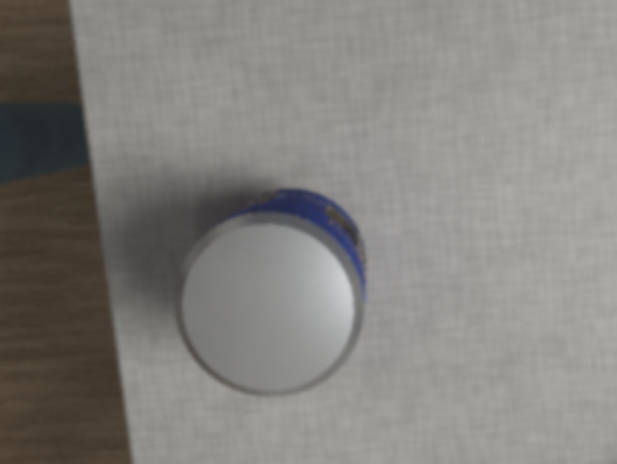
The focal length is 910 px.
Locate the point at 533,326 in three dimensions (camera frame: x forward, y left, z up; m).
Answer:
(0.457, -0.116, -0.048)

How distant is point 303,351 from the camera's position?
354mm

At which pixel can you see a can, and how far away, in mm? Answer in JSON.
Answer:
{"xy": [274, 295], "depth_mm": 352}

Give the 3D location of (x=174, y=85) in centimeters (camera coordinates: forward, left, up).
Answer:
(45.4, 6.3, 7.0)

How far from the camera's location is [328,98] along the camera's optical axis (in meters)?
0.449

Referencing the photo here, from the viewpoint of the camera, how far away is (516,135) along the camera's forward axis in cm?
44.5

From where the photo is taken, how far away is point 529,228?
450 millimetres

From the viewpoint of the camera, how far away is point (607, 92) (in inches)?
17.27

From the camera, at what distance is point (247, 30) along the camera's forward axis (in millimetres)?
448

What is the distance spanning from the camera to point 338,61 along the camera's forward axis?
1.465ft

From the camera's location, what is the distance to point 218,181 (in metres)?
0.459
